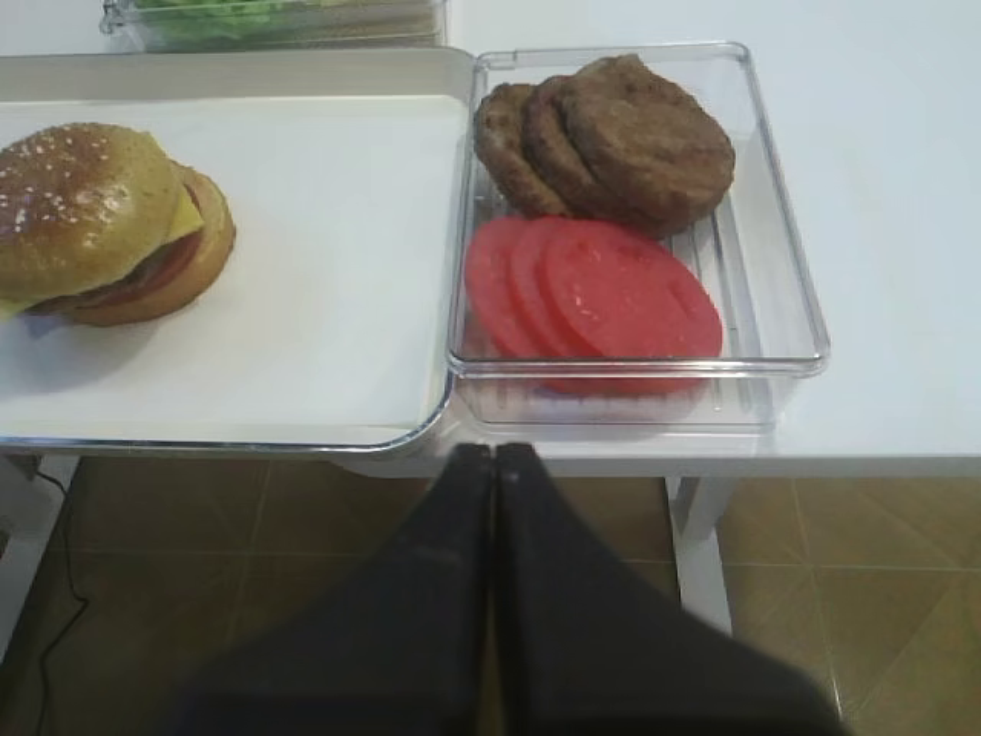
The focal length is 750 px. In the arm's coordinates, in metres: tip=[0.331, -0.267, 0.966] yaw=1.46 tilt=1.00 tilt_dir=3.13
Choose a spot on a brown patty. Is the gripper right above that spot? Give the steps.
Brown patty: pixel (523, 187)
Spot straight below the gripper: (559, 716)
Error right in the picture ≈ -0.003 m
Error up in the picture ≈ 0.199 m
Picture right, in the arm's axes = (cos(yaw), sin(yaw)) = (cos(1.46), sin(1.46)) = (0.111, 0.994)
Picture up, in the arm's axes = (-sin(yaw), cos(yaw)) = (-0.994, 0.111)
Move = error right · picture right + error up · picture up = -0.003 · (0.111, 0.994) + 0.199 · (-0.994, 0.111) = (-0.198, 0.019) m
Target = tip + move = (0.331, -0.267) + (-0.198, 0.019) = (0.133, -0.248) m
Length of the move = √((-0.198)² + 0.019²) = 0.199 m
Lined up (within 0.02 m)? 0.199 ≥ 0.02, so no
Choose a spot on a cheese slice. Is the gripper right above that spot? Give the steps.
Cheese slice: pixel (186, 221)
Spot straight below the gripper: (559, 716)
Error right in the picture ≈ -0.151 m
Error up in the picture ≈ 0.191 m
Picture right, in the arm's axes = (cos(yaw), sin(yaw)) = (cos(1.46), sin(1.46)) = (0.111, 0.994)
Picture up, in the arm's axes = (-sin(yaw), cos(yaw)) = (-0.994, 0.111)
Move = error right · picture right + error up · picture up = -0.151 · (0.111, 0.994) + 0.191 · (-0.994, 0.111) = (-0.207, -0.129) m
Target = tip + move = (0.331, -0.267) + (-0.207, -0.129) = (0.124, -0.396) m
Length of the move = √((-0.207)² + (-0.129)²) = 0.244 m
Lined up (within 0.02 m)? 0.244 ≥ 0.02, so no
